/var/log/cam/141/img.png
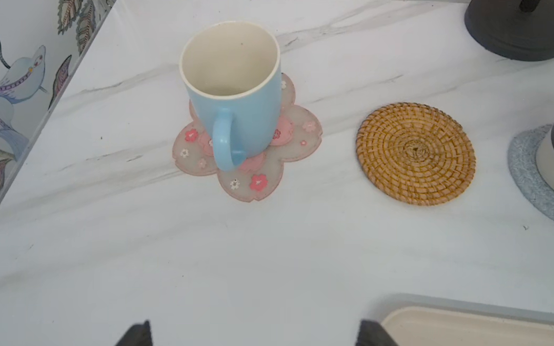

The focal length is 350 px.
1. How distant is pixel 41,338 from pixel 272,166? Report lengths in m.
Approximately 0.24 m.
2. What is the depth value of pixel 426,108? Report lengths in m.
Approximately 0.37 m.
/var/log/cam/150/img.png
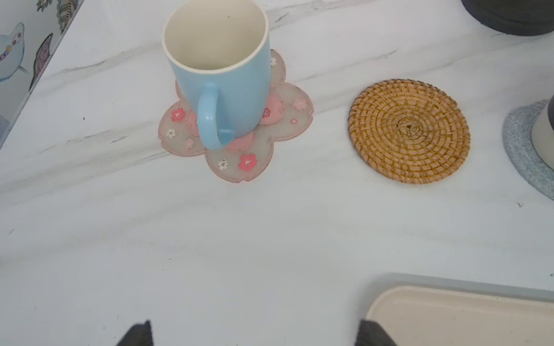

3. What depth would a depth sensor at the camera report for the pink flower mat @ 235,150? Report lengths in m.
Approximately 0.34 m.
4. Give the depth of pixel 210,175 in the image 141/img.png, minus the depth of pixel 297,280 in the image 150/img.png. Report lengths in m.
0.06 m.
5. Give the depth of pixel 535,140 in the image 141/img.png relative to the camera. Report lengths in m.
Approximately 0.35 m.
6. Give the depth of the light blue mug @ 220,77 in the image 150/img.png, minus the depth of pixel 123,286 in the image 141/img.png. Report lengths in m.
-0.06 m.
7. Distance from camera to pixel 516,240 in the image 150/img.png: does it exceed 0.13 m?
Yes.
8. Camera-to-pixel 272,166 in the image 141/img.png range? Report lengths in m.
Approximately 0.35 m.
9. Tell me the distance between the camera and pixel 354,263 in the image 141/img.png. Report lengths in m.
Approximately 0.31 m.
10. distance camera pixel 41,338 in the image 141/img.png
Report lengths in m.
Approximately 0.29 m.
